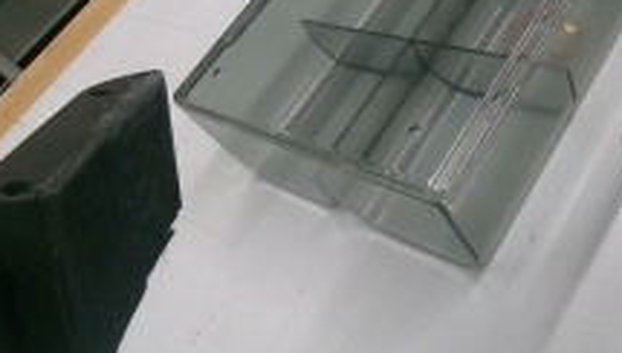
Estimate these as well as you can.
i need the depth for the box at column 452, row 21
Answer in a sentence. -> The z-distance from the camera to the box at column 452, row 21 is 235 millimeters.
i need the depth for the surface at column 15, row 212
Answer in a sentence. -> The z-distance from the camera to the surface at column 15, row 212 is 73 millimeters.
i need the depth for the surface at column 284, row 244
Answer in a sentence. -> The z-distance from the camera to the surface at column 284, row 244 is 234 millimeters.
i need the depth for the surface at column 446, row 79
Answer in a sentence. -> The z-distance from the camera to the surface at column 446, row 79 is 231 millimeters.
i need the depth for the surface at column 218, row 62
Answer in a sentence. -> The z-distance from the camera to the surface at column 218, row 62 is 239 millimeters.
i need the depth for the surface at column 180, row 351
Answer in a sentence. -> The z-distance from the camera to the surface at column 180, row 351 is 231 millimeters.
